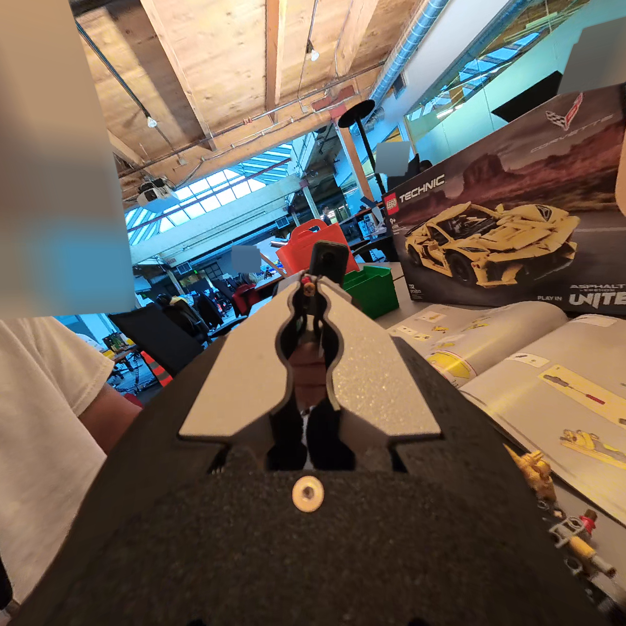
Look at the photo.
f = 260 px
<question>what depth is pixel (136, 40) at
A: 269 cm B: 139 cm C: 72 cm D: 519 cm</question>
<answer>A</answer>
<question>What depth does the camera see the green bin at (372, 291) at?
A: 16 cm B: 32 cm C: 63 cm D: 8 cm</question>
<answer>C</answer>
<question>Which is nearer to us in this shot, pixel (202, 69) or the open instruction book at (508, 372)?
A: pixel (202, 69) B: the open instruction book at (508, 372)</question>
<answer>B</answer>
